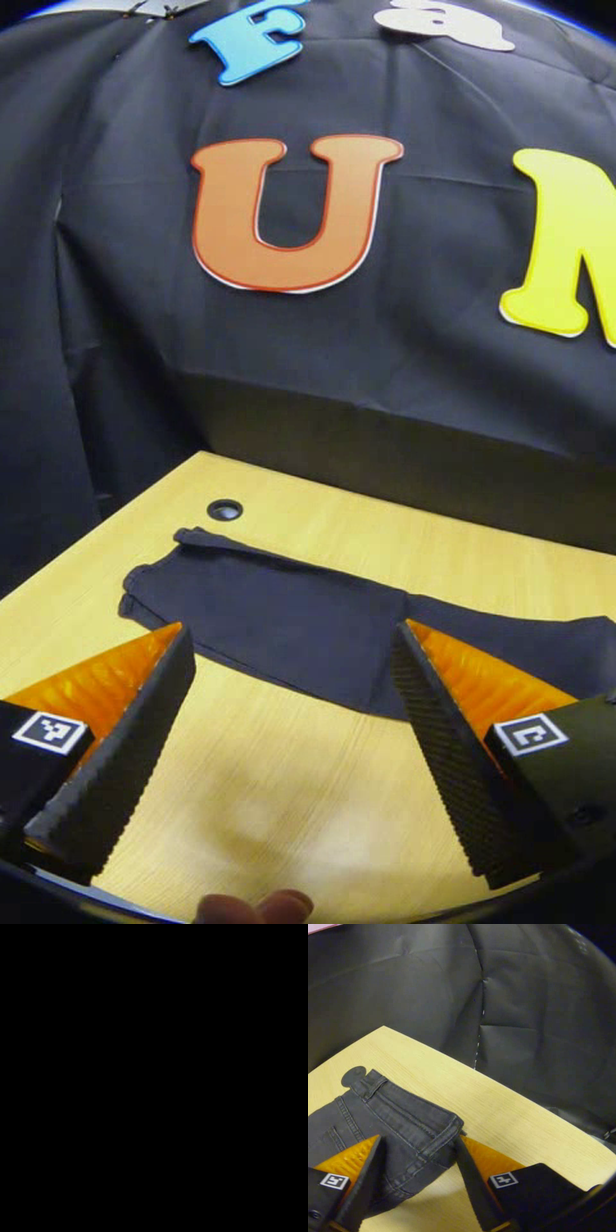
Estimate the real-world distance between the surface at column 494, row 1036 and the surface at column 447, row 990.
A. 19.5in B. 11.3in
B
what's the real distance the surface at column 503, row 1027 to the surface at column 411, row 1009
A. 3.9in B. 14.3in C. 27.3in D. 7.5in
B
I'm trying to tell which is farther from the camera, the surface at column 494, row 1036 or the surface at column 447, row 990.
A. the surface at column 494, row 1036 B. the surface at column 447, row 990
A
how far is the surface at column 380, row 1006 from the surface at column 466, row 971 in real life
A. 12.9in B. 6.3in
A
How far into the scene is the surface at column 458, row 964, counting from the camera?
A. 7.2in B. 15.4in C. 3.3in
B
